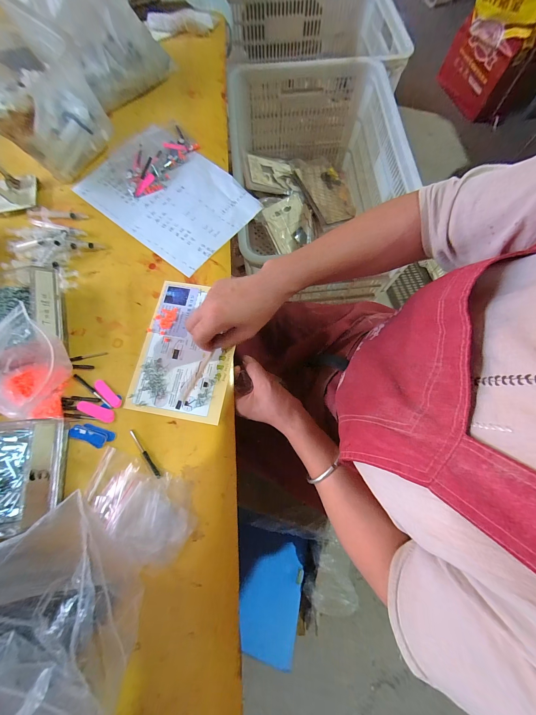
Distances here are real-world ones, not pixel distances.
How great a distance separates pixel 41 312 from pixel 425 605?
525mm

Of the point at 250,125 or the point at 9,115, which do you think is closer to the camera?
the point at 9,115

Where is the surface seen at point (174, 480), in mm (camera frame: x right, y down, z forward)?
(-122, 161, 343)

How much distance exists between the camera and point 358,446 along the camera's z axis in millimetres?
255

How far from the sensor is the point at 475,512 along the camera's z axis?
0.542ft

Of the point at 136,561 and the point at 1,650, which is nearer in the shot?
the point at 1,650

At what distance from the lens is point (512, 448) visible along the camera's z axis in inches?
6.62

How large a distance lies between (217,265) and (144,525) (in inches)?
15.09

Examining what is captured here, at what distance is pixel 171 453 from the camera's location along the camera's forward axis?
35.3cm

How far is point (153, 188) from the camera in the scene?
47.9 cm

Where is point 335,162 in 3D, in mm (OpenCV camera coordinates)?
(238, -689, 932)

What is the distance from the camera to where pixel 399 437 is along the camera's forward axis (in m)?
0.225

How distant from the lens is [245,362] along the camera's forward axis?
41.0 cm

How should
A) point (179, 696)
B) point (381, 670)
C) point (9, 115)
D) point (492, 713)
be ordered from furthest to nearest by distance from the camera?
point (381, 670), point (9, 115), point (179, 696), point (492, 713)

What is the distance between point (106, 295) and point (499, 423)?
502 mm

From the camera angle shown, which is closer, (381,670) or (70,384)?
(70,384)

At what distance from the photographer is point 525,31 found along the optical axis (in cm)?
118.1

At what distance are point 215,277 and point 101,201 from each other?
26.8 centimetres

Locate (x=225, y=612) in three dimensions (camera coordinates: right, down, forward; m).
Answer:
(-0.050, 0.302, 0.312)

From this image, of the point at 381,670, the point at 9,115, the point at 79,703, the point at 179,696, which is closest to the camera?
the point at 79,703

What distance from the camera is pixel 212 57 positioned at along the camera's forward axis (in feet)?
2.005

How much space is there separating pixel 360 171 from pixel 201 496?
3.314ft

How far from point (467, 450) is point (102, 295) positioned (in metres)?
0.497
